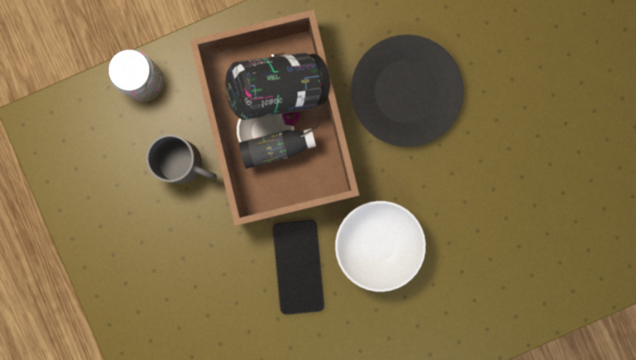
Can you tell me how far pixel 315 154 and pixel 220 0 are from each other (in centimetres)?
79.3

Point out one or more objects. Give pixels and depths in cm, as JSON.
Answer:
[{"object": "plate", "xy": [406, 91], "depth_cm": 169.5}, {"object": "bottle", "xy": [274, 147], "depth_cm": 161.5}]

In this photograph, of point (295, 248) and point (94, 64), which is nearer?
point (295, 248)

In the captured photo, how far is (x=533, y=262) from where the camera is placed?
1690 mm

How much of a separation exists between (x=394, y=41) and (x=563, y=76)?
0.293m

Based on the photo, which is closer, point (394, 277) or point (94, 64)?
point (394, 277)

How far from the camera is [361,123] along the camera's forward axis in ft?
5.506

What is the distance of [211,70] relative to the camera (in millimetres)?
1696

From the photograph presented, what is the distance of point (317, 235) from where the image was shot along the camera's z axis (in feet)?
5.526

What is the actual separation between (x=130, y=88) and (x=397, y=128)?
17.48 inches

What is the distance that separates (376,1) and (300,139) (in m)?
0.281

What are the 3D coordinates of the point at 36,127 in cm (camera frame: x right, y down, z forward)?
(-47.4, -8.9, 169.6)

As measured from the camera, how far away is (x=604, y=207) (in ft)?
5.555

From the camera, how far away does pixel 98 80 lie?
169.9 cm

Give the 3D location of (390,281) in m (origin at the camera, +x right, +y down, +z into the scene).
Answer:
(0.119, 0.167, 1.656)

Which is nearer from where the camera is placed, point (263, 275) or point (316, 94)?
point (316, 94)

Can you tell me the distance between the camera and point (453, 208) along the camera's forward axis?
5.554ft

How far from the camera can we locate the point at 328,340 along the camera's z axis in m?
1.686
